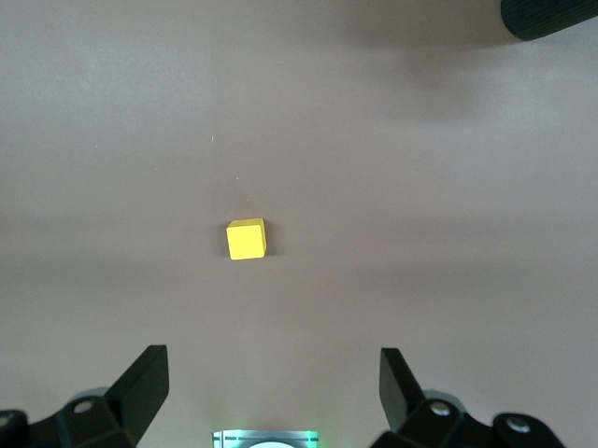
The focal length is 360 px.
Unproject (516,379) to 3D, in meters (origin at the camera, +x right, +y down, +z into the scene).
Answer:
(0.389, 0.279, 0.648)

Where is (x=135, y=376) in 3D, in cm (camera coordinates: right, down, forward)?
(-5.7, 5.2, 12.3)

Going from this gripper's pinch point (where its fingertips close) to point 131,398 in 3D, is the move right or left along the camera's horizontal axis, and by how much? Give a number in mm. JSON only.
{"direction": "left", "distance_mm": 45}

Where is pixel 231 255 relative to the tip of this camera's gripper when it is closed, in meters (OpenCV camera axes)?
(-0.091, -0.016, 0.363)

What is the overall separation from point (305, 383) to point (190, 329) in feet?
0.738

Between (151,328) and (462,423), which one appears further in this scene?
(151,328)

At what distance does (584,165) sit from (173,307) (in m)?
0.693

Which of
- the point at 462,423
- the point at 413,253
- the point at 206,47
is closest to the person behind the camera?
the point at 462,423

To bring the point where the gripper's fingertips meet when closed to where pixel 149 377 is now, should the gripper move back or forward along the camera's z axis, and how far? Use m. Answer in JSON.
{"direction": "back", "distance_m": 0.033}

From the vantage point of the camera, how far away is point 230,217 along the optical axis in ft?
1.857

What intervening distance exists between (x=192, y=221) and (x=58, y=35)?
1.032 ft

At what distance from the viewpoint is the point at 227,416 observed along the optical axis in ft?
2.168

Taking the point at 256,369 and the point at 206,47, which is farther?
the point at 256,369

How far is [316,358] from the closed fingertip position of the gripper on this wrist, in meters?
0.501

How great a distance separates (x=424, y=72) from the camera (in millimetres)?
516

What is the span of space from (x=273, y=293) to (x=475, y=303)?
34.1 cm

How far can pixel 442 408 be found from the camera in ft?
0.338

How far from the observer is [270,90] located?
1.703 feet

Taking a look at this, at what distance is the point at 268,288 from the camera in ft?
1.958

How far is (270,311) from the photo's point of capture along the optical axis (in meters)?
0.607

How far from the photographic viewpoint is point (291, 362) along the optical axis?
633mm

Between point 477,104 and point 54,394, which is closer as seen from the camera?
point 477,104

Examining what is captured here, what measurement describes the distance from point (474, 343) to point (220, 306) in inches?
17.52

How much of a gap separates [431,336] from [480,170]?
0.953 feet

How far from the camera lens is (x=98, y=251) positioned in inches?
22.71

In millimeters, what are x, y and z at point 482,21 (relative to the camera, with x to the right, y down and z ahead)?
(253, -285, 500)

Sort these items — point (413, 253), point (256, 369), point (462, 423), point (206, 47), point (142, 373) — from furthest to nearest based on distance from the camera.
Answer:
point (256, 369), point (413, 253), point (206, 47), point (142, 373), point (462, 423)
